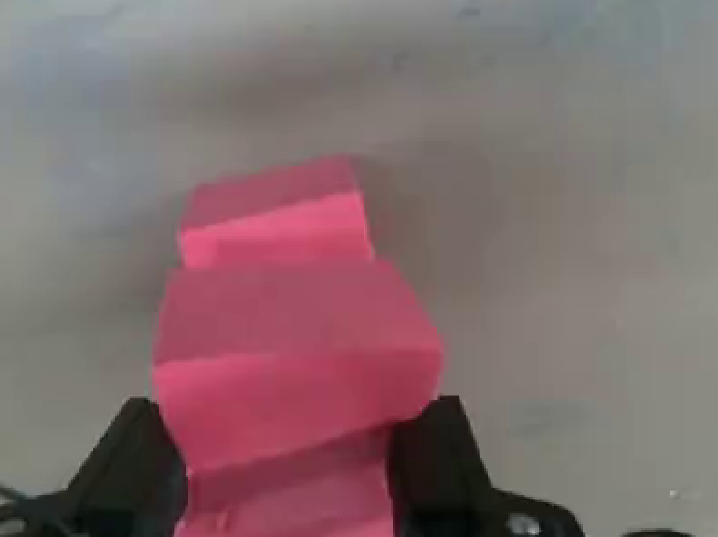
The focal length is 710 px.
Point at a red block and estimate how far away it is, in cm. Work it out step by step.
Position in the image: (300, 212)
Endpoints: (183, 217), (362, 207)
Span in pixels = sqrt((362 - 183)^2 + (217 - 207)^2) = 179 px
Real span: about 6.3 cm
Depth = focal length * real span / span in pixels = 710 * 6.3 / 179 = 25.0 cm
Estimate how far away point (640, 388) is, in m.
0.33
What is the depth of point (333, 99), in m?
0.28
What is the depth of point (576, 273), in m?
0.31
